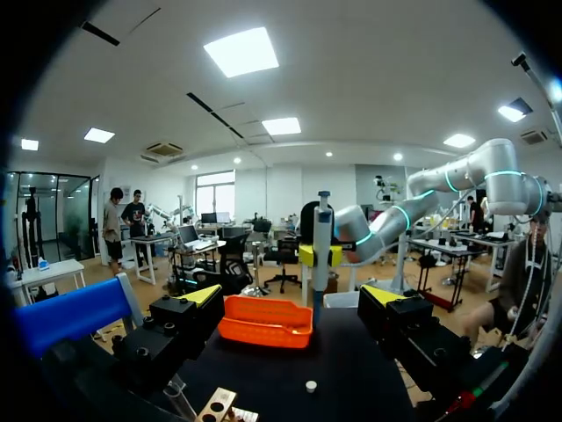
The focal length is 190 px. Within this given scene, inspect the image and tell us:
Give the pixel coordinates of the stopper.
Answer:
(312, 385)

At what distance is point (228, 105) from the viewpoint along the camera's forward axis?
2141mm

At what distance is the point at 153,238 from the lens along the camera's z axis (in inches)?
99.03

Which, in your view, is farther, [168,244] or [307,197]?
[307,197]

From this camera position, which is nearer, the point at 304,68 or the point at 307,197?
the point at 304,68

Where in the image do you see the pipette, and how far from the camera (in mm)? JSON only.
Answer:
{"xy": [322, 240], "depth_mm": 257}

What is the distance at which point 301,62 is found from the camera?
1410 millimetres

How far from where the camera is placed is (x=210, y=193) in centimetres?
568.7

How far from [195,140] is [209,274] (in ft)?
9.812

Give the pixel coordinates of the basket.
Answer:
(265, 321)

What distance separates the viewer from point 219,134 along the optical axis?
3.094 m

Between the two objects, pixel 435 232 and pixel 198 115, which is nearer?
pixel 198 115

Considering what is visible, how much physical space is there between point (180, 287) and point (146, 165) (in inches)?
154.60

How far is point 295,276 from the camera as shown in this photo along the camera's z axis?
2840mm

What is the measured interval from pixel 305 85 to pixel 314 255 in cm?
230.4

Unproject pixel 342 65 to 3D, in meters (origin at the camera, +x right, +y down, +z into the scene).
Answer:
(0.557, -1.621, 1.399)

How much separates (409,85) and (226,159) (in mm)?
4280

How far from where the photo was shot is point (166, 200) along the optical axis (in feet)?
15.736

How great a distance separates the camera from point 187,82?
4.712 feet

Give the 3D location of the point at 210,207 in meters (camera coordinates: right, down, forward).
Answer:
(-2.592, -0.386, 5.692)
